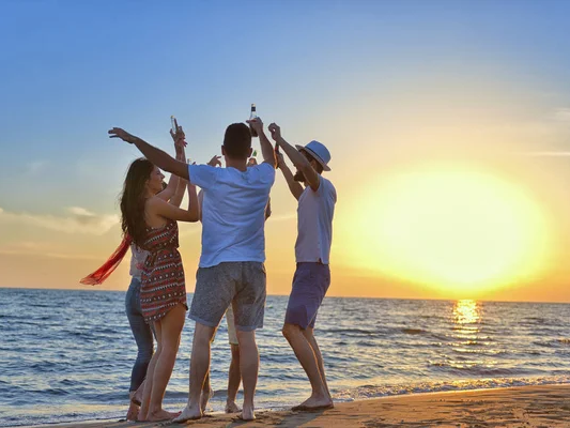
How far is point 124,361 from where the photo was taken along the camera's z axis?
578 inches

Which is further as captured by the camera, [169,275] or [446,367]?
[446,367]

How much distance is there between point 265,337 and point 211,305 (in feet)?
56.3

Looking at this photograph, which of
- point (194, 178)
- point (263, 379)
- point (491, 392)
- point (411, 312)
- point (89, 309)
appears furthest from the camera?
point (411, 312)

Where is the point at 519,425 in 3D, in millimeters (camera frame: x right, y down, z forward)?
(1712, 1544, 5102)

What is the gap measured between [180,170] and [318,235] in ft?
4.97

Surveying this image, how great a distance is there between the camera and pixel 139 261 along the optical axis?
18.5ft

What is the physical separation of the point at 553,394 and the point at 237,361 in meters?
3.78

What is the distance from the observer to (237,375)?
20.7ft

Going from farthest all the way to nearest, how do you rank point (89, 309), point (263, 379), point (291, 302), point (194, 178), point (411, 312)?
point (411, 312) > point (89, 309) > point (263, 379) > point (291, 302) > point (194, 178)

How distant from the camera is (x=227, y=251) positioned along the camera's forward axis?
15.7ft

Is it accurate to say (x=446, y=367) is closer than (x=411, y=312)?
Yes

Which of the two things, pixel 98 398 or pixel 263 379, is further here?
pixel 263 379

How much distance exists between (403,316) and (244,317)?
145 ft

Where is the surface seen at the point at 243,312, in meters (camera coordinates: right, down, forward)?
(-0.30, 0.70, 4.95)

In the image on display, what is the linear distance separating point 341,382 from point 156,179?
7.78 m

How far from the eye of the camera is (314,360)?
5.54 metres

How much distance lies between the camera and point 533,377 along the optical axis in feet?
42.8

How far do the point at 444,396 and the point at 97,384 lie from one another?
586cm

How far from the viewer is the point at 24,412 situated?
28.5 feet

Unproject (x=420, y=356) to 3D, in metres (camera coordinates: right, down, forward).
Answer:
(3.40, 3.58, 17.45)

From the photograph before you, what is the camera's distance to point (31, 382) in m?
11.2

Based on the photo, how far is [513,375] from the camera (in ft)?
45.8
